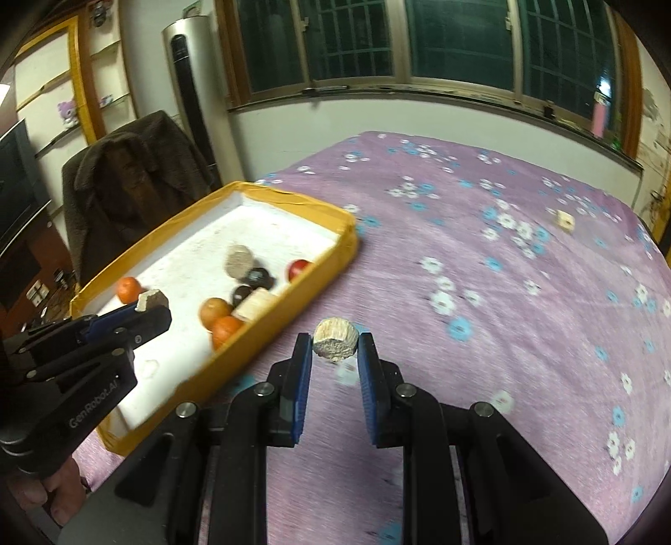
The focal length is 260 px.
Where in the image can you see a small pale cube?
[565,220]

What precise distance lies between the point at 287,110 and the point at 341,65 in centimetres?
45.6

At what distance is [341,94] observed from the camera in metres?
1.15

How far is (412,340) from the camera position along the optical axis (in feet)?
0.62

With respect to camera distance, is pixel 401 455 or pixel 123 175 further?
pixel 123 175

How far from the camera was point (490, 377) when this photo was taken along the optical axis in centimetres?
15.3

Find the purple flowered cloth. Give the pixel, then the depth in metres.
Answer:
[524, 336], 0.169 metres

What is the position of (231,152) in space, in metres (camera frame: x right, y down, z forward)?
(-0.737, -0.908, 1.631)

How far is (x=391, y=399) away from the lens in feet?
0.24

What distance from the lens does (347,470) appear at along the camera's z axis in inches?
4.90

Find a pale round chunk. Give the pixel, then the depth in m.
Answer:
[336, 338], 0.117 m

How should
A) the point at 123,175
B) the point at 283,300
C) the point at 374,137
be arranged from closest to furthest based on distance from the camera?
1. the point at 283,300
2. the point at 374,137
3. the point at 123,175

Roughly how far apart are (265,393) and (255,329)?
0.10 m

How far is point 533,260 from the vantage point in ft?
0.74

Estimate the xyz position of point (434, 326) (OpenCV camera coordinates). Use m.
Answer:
(0.082, 0.040, 0.194)

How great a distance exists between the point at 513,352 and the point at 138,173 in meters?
1.07

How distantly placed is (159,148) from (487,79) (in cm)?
145.4

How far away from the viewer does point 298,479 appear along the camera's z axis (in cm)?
12.2

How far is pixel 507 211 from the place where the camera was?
28.0 centimetres
